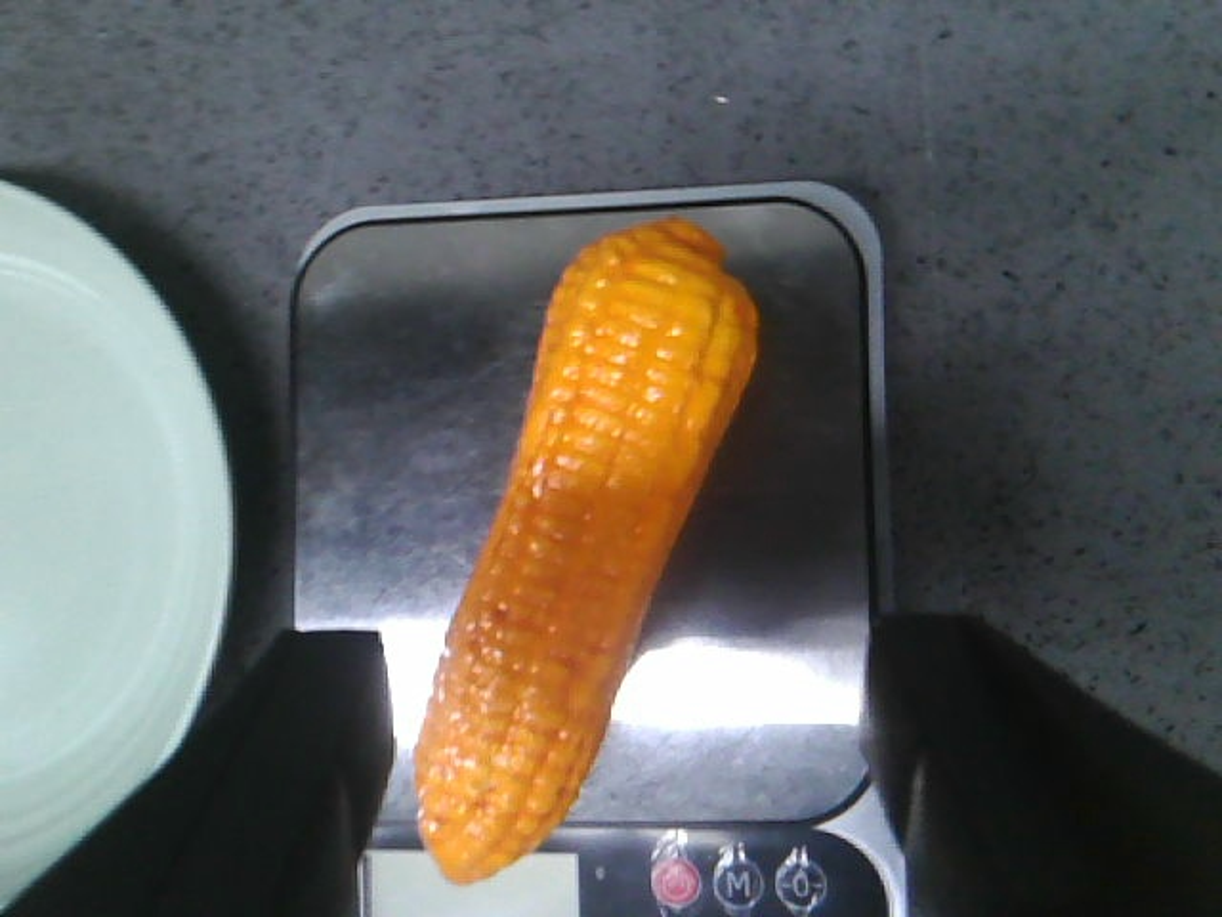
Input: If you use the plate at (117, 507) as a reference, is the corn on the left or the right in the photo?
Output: right
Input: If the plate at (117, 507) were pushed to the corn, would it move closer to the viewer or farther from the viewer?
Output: closer
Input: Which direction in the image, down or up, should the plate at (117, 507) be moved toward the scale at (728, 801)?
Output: down
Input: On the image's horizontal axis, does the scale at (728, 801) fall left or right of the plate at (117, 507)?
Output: right
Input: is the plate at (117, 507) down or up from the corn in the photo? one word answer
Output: down
